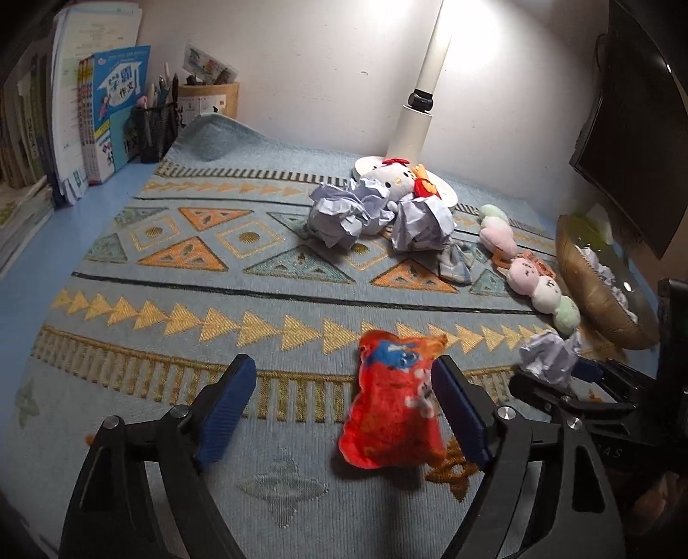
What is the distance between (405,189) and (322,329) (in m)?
0.18

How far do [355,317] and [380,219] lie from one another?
0.10 metres

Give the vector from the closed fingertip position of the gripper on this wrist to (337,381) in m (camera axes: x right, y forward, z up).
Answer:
(-0.002, 0.016, -0.020)

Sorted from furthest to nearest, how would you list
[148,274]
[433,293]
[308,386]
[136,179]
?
[136,179], [433,293], [148,274], [308,386]

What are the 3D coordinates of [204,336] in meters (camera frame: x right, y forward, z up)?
(-0.085, 0.147, -0.030)

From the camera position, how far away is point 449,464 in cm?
11.9

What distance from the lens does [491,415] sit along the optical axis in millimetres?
70

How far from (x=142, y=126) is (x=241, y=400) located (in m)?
0.42

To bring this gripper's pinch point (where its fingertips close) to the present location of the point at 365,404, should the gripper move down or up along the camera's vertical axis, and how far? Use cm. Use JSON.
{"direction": "down", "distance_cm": 2.5}

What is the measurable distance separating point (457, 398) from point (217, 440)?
0.09 meters

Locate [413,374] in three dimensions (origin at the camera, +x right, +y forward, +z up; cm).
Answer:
(3.8, 12.9, -4.5)

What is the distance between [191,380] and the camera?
12.6 centimetres

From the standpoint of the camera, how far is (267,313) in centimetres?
17.0

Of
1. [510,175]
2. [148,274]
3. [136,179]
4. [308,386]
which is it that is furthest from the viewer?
[510,175]

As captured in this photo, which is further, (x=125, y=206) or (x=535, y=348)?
(x=125, y=206)

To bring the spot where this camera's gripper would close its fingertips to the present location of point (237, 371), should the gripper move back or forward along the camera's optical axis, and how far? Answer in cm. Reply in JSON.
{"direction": "back", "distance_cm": 3.4}

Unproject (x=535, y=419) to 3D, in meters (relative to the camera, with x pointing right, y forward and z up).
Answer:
(0.148, 0.143, -0.101)

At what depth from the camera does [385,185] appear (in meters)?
0.26

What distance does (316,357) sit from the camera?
0.509 ft

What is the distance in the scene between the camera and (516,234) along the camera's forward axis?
0.35m

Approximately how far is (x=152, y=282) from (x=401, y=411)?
189 mm

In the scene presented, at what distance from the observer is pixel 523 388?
0.13 meters

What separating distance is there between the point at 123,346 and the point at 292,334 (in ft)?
0.38

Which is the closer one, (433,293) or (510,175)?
(433,293)

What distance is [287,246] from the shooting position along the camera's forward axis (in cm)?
21.9

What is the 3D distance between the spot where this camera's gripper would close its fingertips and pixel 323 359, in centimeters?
2.8

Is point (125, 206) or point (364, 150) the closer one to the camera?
point (125, 206)
